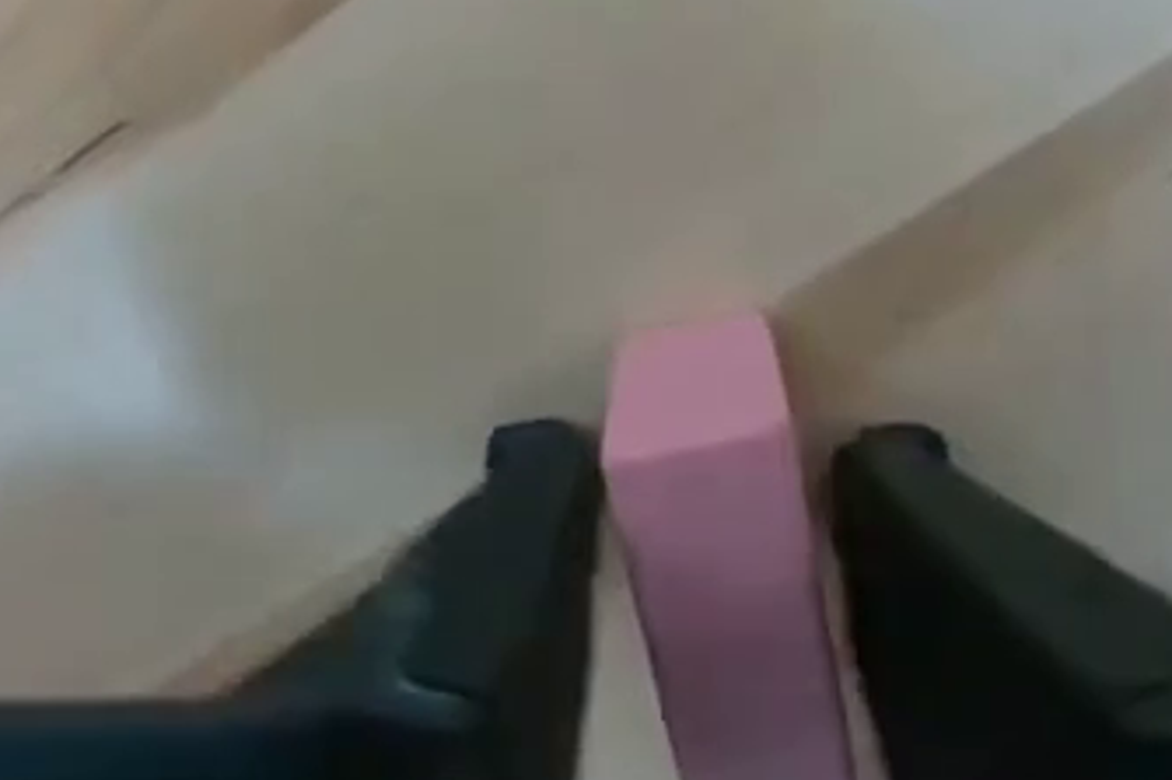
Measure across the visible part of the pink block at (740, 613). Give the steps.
True size ≈ 1.4 cm
Endpoints: (644, 633), (819, 597)
Apparent size = √((819 − 644)² + (633 − 597)²) = 179 px
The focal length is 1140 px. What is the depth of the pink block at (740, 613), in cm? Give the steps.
Depth = focal length × true size ÷ apparent size = 1140 × 1.4 ÷ 179 = 8.9 cm
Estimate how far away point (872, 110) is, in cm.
9.6
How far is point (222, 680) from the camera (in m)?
0.117
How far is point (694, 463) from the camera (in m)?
0.083
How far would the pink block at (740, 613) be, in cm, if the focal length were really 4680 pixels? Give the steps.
Depth = focal length × true size ÷ apparent size = 4680 × 1.4 ÷ 179 = 36.6 cm
